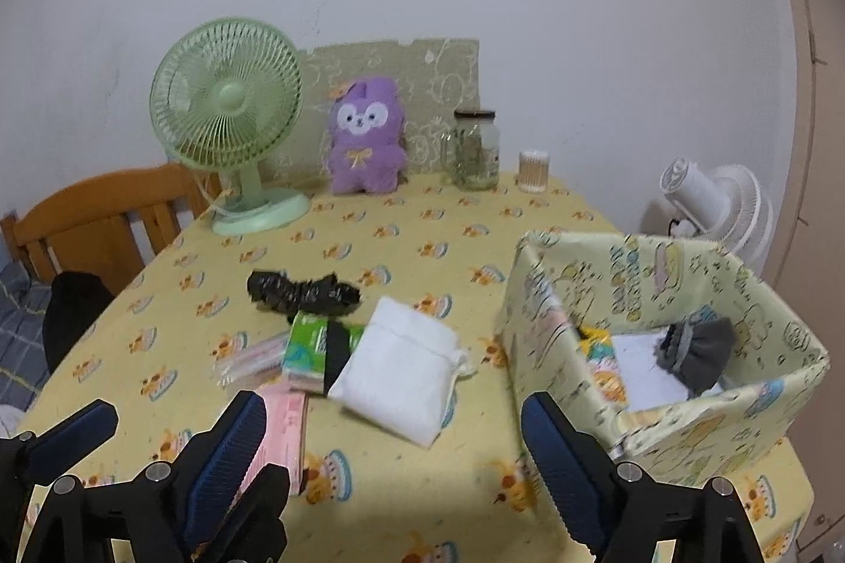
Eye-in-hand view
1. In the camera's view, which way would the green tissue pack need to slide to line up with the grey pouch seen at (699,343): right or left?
right
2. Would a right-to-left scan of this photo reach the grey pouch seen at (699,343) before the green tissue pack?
yes
